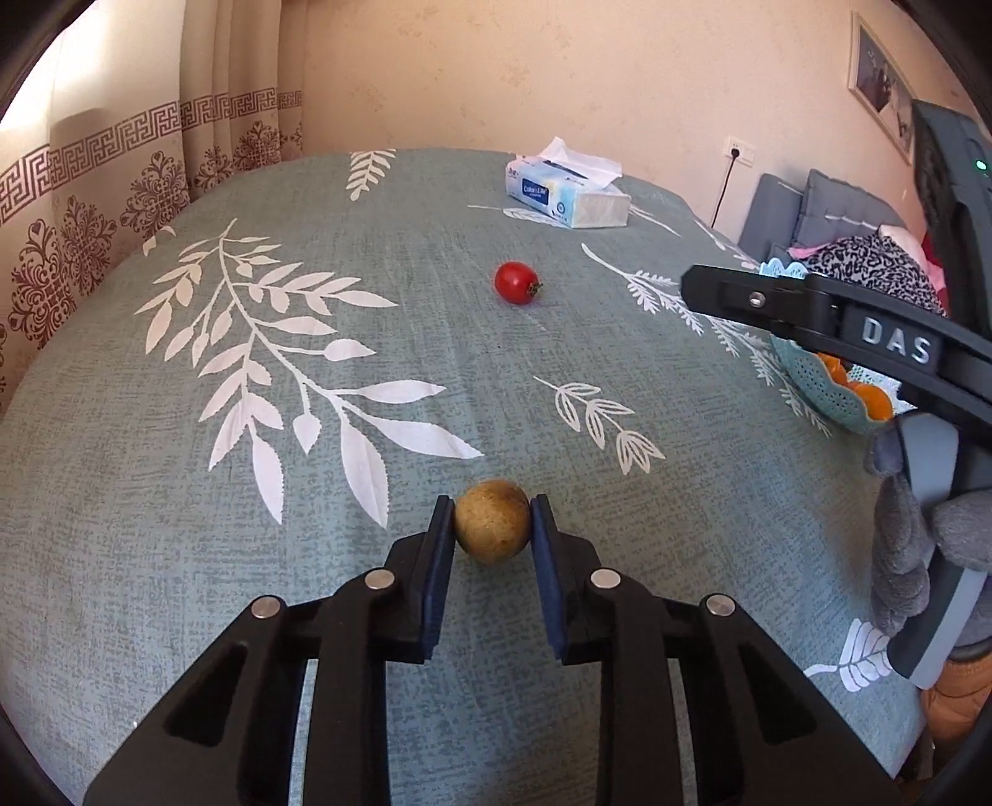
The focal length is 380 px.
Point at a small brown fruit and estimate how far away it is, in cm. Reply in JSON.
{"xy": [491, 529], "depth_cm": 10.5}
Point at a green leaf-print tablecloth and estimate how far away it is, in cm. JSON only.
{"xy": [186, 527], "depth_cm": 11.4}
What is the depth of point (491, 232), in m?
0.32
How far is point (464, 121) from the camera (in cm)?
89.4
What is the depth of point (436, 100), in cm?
82.9
